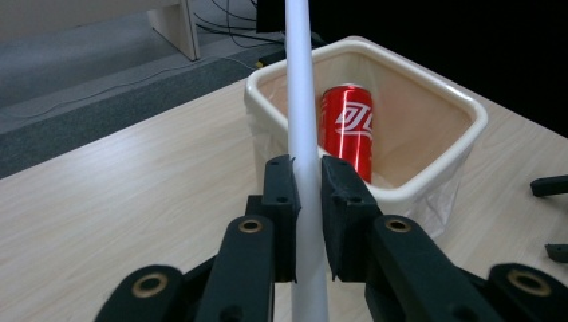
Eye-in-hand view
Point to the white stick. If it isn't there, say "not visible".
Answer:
<304, 128>
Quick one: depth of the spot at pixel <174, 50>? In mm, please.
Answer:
Roughly 1770 millimeters
